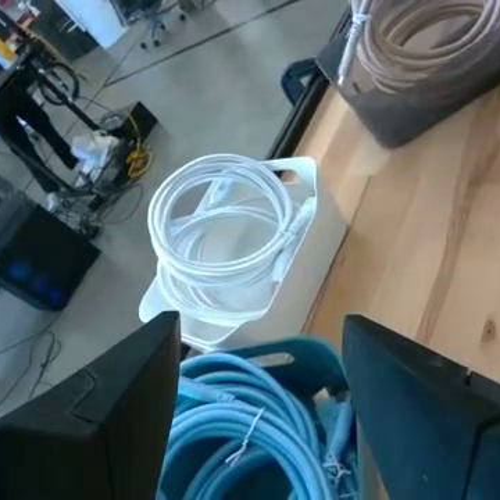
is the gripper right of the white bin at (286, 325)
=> No
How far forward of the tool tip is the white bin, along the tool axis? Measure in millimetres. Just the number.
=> 253
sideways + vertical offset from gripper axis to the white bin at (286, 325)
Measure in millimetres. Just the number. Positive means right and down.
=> [47, 137]
